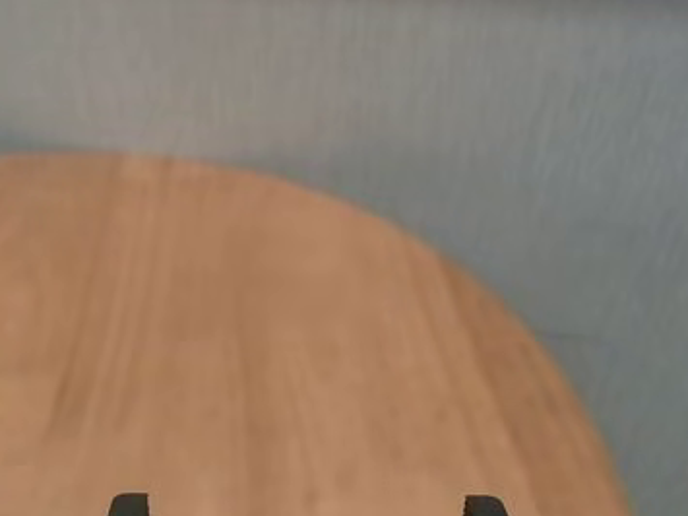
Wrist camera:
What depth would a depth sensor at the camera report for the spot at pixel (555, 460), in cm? 31.5 centimetres
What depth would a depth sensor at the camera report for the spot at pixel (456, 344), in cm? 37.6 centimetres
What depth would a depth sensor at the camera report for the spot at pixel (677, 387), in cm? 58.2 centimetres
